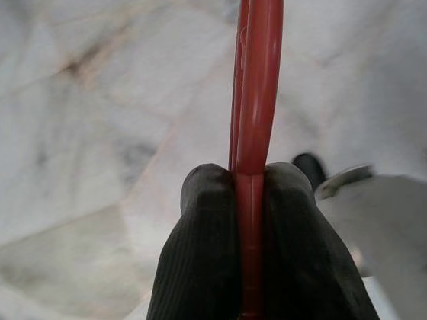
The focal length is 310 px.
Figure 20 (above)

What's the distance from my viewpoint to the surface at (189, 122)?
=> 64.3cm
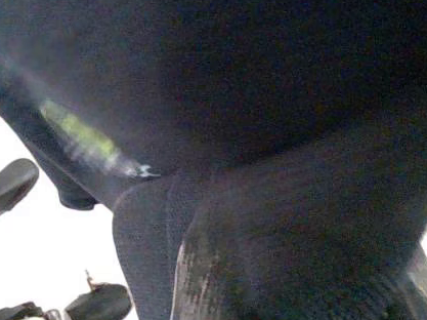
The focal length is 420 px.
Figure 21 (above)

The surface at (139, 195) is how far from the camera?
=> 11.6cm
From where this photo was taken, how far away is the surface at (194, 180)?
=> 10.5cm
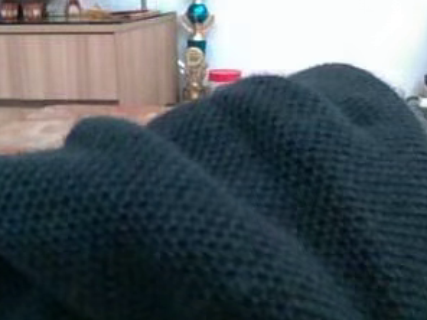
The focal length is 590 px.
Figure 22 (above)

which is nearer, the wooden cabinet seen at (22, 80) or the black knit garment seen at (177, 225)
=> the black knit garment
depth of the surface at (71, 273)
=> 6.0cm
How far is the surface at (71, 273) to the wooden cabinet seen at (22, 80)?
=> 124.3cm
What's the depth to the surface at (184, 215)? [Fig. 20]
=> 7.0cm
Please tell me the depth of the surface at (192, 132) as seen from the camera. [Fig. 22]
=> 6.6cm
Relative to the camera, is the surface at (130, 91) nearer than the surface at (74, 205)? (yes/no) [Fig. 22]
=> no
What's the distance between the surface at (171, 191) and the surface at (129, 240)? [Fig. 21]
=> 2.3cm
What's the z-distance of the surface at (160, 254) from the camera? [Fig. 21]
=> 11.7cm
